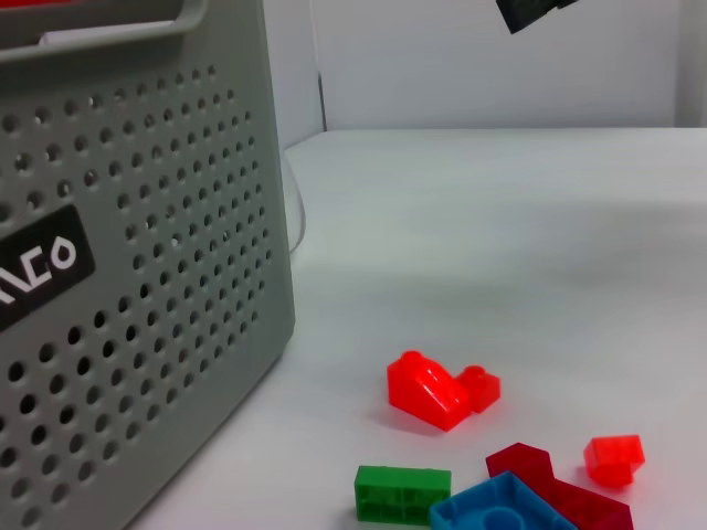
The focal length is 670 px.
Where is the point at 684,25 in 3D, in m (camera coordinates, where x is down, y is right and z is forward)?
(-0.242, 0.335, 0.672)

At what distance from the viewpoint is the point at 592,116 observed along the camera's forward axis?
2.417 ft

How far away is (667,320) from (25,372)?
0.285m

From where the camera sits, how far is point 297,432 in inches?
10.93

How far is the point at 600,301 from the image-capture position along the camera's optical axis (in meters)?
0.356

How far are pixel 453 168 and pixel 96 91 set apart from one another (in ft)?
1.523

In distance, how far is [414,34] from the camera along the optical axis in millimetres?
770

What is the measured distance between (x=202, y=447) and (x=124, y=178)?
119 millimetres

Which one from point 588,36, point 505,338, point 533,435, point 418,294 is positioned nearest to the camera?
point 533,435

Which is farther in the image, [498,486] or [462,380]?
[462,380]

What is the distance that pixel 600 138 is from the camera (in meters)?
0.670

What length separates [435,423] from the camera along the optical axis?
27.0 centimetres

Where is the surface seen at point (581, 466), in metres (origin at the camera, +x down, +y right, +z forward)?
(0.071, 0.084, 0.243)

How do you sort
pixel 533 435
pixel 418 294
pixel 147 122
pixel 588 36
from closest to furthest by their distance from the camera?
pixel 147 122 → pixel 533 435 → pixel 418 294 → pixel 588 36

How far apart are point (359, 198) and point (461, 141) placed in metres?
0.200

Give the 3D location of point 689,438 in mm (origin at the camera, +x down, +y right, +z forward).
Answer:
(62, 127, 250)

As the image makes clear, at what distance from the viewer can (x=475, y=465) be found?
0.249m

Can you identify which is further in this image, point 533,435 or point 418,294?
point 418,294

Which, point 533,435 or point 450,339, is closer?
point 533,435

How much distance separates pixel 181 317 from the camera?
9.43 inches

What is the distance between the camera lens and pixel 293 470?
25.6 centimetres

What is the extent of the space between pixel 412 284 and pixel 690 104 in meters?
0.470
